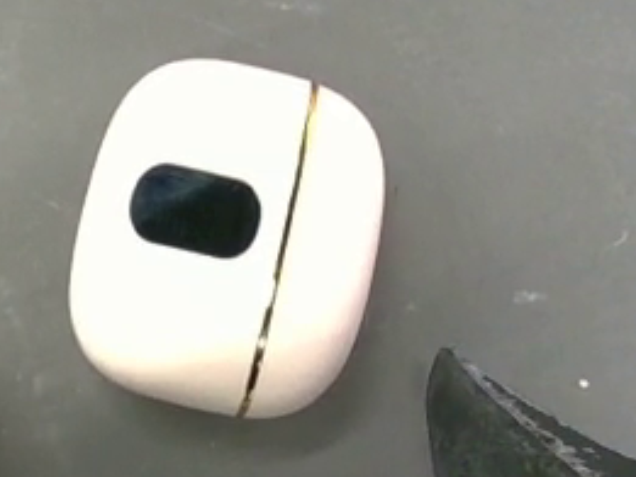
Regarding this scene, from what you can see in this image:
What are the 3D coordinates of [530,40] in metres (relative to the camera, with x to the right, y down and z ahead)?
(0.038, -0.036, 0.178)

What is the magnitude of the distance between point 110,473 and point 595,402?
0.082 metres

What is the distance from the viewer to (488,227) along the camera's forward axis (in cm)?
16.9

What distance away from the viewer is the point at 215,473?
0.501 ft

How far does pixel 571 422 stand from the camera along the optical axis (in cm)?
16.5

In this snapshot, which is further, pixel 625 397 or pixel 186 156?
pixel 625 397

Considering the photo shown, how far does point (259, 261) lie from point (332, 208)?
0.044 feet

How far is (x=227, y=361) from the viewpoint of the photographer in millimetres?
135

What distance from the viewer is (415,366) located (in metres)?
0.162

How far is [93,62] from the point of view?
0.531ft

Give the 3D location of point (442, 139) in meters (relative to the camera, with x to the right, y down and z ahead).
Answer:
(0.021, -0.017, 0.171)

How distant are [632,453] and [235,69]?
0.092 metres

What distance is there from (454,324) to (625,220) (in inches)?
1.45

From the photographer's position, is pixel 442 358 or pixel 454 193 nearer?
pixel 442 358

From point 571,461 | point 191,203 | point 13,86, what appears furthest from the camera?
point 13,86

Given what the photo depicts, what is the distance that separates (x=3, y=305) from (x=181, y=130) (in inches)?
1.68

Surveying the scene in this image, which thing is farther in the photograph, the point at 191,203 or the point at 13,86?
the point at 13,86

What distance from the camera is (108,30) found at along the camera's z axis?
16.3cm

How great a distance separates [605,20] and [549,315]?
56mm

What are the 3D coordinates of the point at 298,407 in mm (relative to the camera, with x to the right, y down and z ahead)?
(-3, 25, 143)

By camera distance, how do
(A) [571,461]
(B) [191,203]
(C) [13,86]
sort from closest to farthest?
(A) [571,461], (B) [191,203], (C) [13,86]

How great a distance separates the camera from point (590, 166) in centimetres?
17.5

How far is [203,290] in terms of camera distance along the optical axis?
13.4 cm
